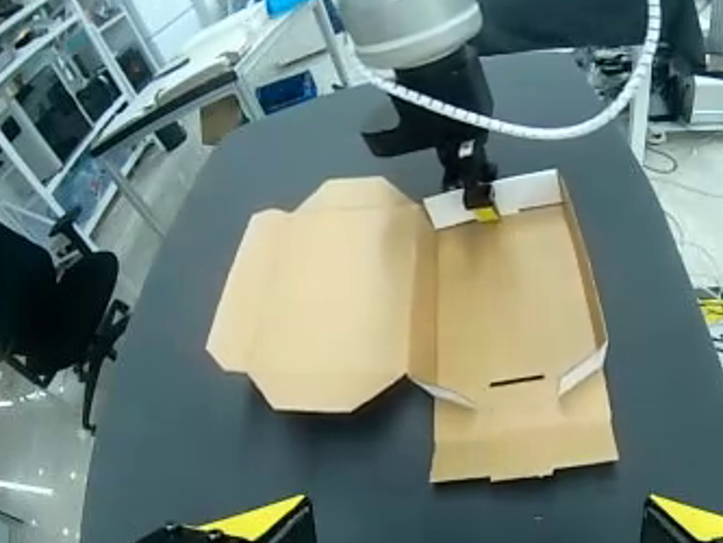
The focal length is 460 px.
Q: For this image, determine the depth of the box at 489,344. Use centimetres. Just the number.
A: 37.6
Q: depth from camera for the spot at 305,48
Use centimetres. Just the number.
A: 335.8
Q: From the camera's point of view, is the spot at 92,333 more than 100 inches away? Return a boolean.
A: false
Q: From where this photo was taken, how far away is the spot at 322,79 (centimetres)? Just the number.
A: 290.1
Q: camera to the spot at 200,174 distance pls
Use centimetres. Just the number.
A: 83.3
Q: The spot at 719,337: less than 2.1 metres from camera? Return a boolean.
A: true
